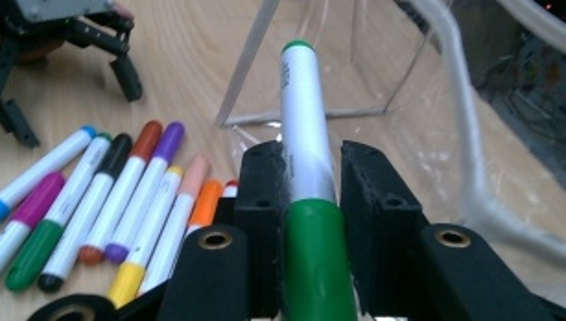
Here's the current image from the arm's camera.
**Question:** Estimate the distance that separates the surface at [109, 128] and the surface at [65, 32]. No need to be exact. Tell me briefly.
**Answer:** 9cm

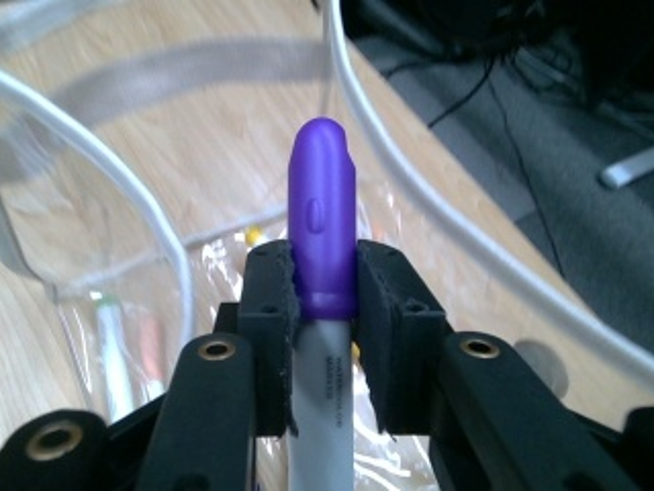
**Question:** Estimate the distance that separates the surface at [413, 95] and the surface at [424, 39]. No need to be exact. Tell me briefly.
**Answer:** 25cm

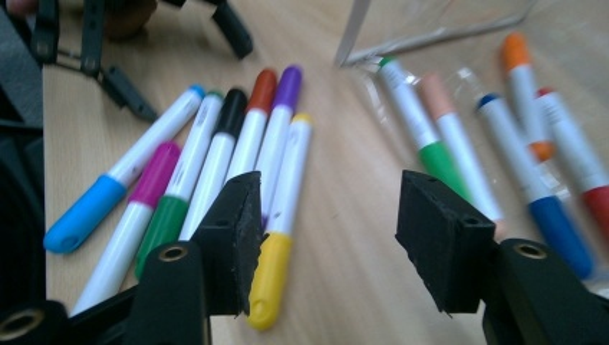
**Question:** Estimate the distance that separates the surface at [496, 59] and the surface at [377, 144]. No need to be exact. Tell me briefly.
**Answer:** 15cm

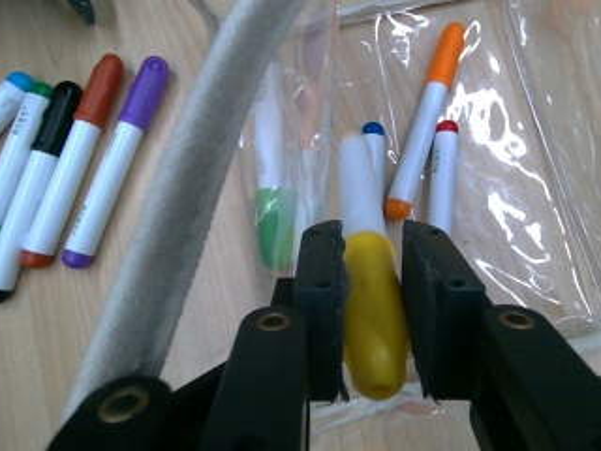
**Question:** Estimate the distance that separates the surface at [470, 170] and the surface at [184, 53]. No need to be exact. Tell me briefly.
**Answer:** 20cm

